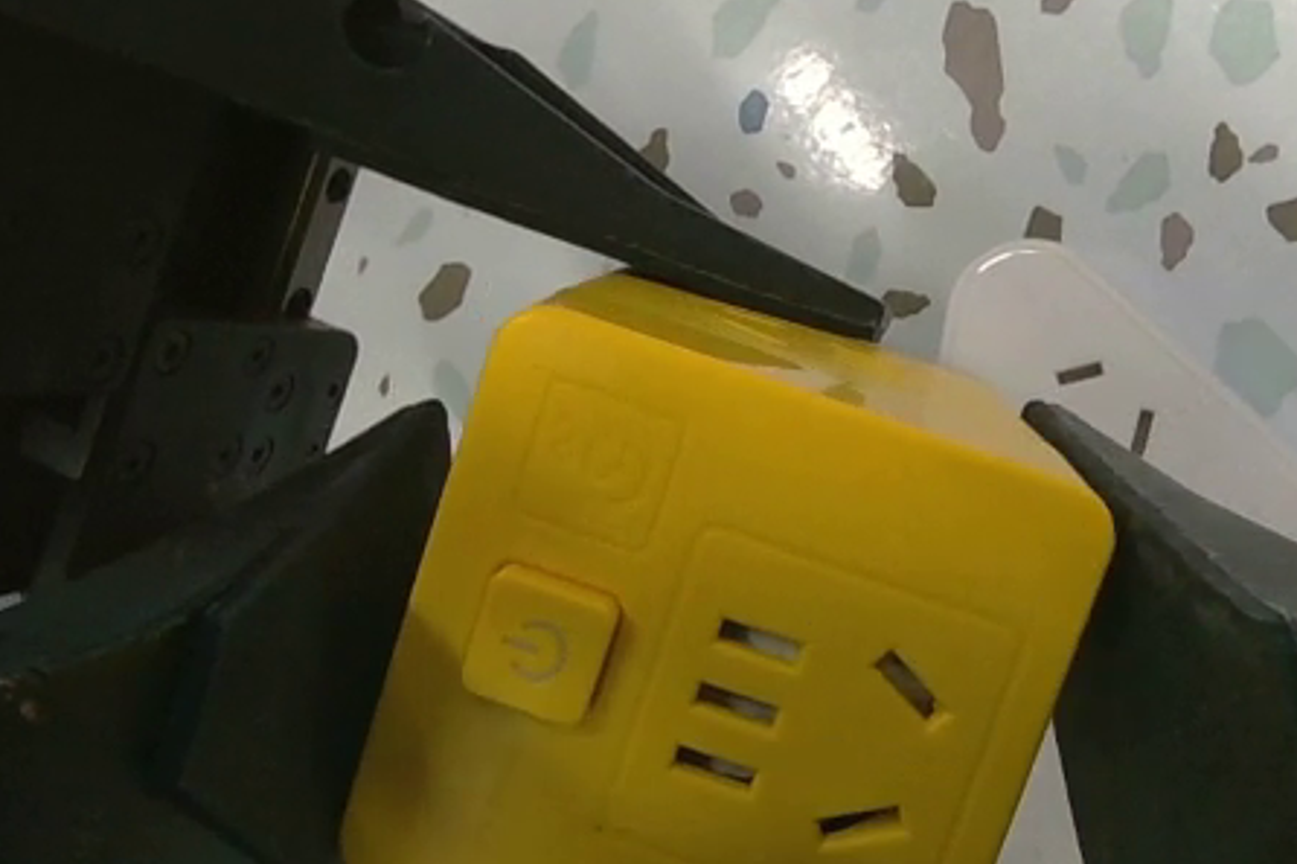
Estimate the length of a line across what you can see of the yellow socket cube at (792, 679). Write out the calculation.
Real size ~ 5.3 cm
Edges: (421, 559), (1033, 758)
Size in the image = sqrt((1033 - 421)**2 + (758 - 559)**2) = 644 px
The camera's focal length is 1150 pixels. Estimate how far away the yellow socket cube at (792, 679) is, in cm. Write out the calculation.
Depth = focal length * real size / size in the image = 1150 * 5.3 / 644 = 9.5 cm
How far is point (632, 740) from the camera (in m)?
0.096
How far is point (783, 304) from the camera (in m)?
0.146
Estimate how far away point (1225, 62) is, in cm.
20.8
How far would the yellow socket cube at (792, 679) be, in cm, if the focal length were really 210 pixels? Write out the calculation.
Depth = focal length * real size / size in the image = 210 * 5.3 / 644 = 1.7 cm
